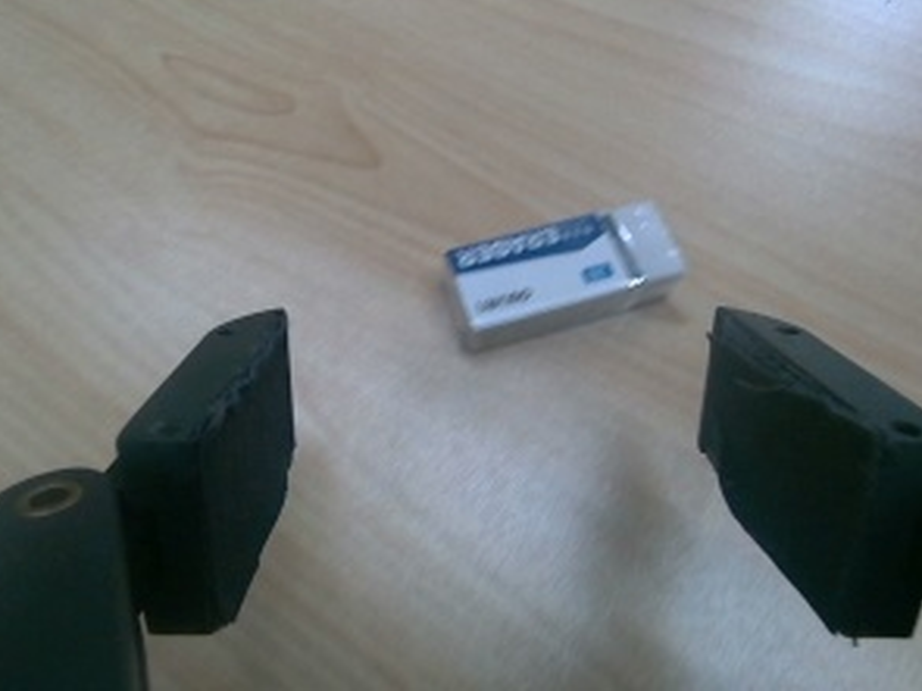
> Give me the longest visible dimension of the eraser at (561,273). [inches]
It measures roughly 1.7 inches.
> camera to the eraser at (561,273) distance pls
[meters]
I'd say 0.127 meters.
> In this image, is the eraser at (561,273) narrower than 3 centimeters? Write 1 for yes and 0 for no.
1
